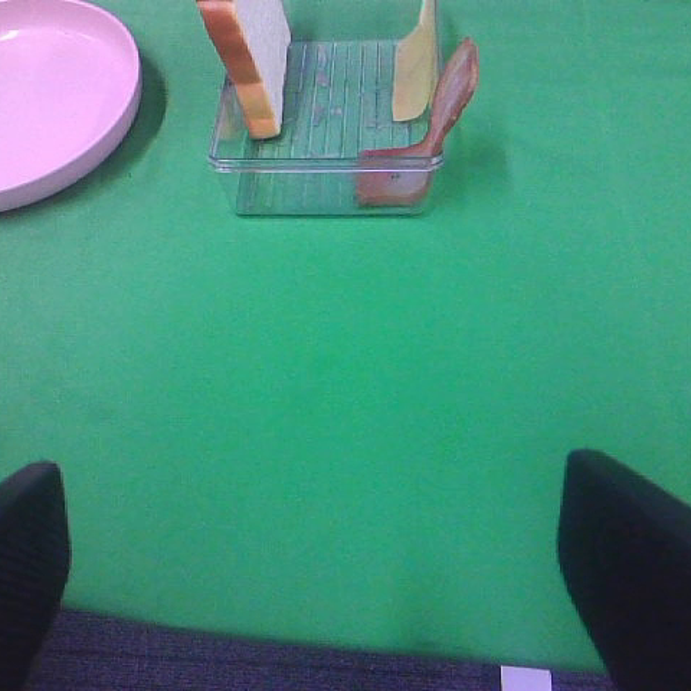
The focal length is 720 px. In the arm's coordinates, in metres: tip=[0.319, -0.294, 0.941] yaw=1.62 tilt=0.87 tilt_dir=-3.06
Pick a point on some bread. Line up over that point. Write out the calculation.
Bread: pixel (246, 29)
Where the gripper would land: (315, 634)
Error right in the image ≈ -0.035 m
Error up in the image ≈ 0.318 m
Image right, in the arm's axes = (cos(yaw), sin(yaw)) = (cos(1.62), sin(1.62)) = (-0.049, 0.999)
Image up, in the arm's axes = (-sin(yaw), cos(yaw)) = (-0.999, -0.049)
Move = error right · image right + error up · image up = -0.035 · (-0.049, 0.999) + 0.318 · (-0.999, -0.049) = (-0.316, -0.051) m
New position = tip + move = (0.319, -0.294) + (-0.316, -0.051) = (0.003, -0.345) m
Length of the move = √((-0.316)² + (-0.051)²) = 0.320 m
Lined up before the move (within 0.02 m)? 0.320 ≥ 0.02, so no
